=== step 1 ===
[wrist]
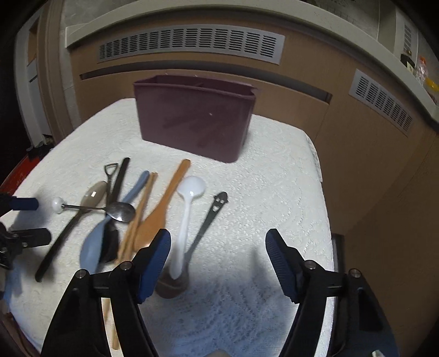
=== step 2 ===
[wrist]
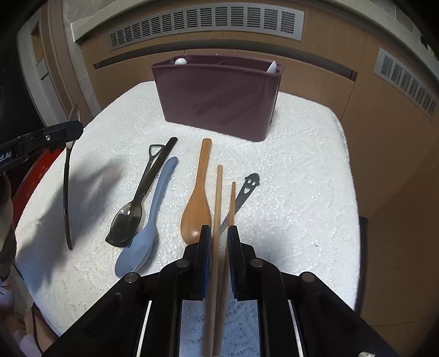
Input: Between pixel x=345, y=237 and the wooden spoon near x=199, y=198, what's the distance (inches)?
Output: 6.8
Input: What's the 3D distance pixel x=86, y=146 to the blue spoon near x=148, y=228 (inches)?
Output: 9.5
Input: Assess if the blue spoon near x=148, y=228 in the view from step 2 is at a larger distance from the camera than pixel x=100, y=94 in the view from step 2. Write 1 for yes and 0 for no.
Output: 0
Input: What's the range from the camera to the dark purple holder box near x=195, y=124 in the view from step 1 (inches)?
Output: 8.6
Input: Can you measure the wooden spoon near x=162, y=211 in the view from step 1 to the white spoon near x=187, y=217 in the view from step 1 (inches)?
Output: 1.1
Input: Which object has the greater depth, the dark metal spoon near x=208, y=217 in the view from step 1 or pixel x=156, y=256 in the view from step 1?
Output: dark metal spoon near x=208, y=217 in the view from step 1
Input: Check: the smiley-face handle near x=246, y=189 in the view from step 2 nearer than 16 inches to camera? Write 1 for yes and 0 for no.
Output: 1
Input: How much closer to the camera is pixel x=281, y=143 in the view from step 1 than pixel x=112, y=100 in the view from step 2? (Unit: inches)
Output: 9.1
